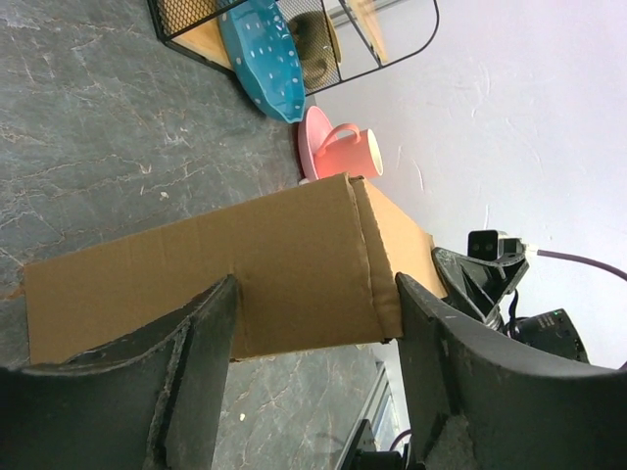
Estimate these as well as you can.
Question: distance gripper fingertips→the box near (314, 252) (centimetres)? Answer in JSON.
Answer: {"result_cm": 1.6}

